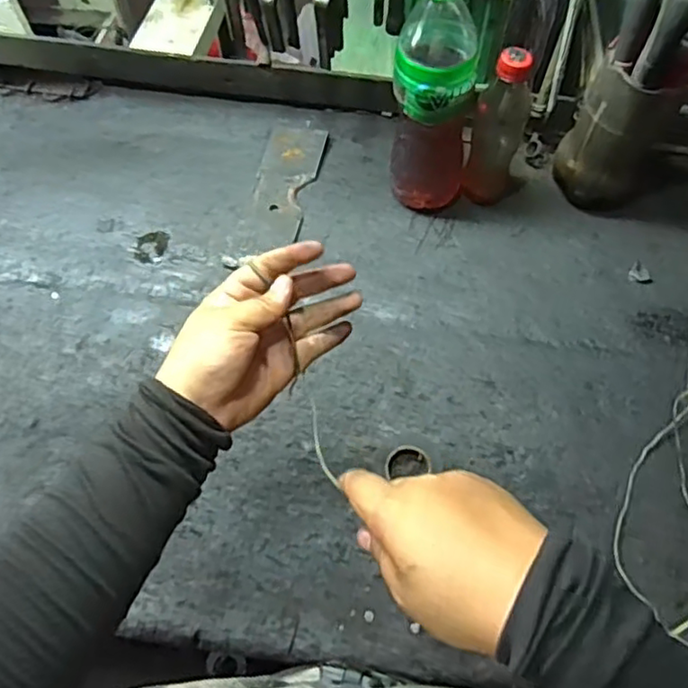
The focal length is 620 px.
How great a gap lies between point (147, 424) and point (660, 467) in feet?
1.454

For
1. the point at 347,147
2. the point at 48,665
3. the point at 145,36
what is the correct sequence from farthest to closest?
the point at 145,36, the point at 347,147, the point at 48,665

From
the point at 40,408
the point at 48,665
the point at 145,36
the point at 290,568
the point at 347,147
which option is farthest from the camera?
the point at 145,36

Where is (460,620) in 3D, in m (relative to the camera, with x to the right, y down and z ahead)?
(0.053, 0.120, 0.303)

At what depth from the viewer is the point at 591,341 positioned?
24.68 inches

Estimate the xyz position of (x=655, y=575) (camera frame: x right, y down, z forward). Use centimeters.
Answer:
(25.6, 18.3, 53.8)

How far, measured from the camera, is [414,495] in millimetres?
335

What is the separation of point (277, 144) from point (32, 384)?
36.7 cm

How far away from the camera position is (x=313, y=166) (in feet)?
2.361

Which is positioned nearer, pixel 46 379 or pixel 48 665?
pixel 48 665

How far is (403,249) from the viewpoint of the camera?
0.676 m

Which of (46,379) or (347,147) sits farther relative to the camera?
(347,147)

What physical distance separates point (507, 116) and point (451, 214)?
13.9cm

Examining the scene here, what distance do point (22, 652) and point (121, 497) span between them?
0.077 metres

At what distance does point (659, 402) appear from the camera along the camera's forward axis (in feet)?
1.927

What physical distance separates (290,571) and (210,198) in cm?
40.3

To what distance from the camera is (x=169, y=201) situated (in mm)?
714

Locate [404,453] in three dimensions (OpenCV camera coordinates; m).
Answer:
(0.055, 0.091, 0.571)

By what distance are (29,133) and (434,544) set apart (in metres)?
0.723

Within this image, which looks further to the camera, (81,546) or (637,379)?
(637,379)

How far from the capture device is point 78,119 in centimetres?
77.2

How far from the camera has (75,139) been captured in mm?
762

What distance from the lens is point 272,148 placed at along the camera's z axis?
73.2cm
